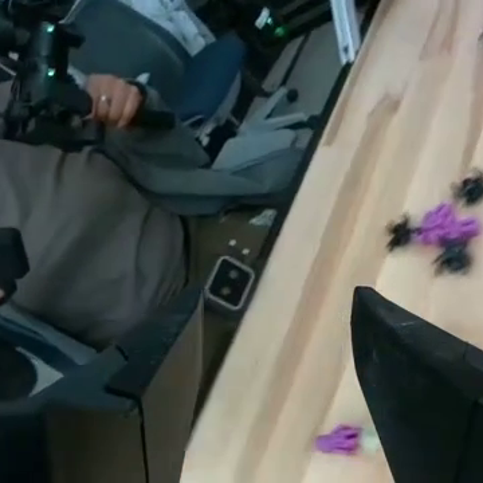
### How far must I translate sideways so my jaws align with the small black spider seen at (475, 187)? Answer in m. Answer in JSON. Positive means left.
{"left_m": -0.16}

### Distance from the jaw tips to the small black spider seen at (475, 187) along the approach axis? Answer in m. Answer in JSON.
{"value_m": 0.21}

